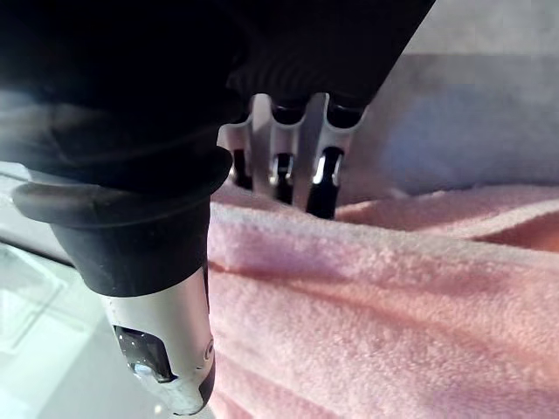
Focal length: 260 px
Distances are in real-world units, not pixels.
Point [201, 367] lies at a distance from point [341, 25] of about 105 mm.
The distance between the lens and point [126, 285] is 65 mm.
In this image, the depth of point [380, 80] is roughly 92 mm.
Point [255, 44] is at a depth of 63 mm.
The depth at point [341, 25] is 66 mm.
In this image, the depth of point [201, 367] is roughly 82 mm.
Comparing point [360, 115] with point [36, 29], the nearer to the camera is point [36, 29].
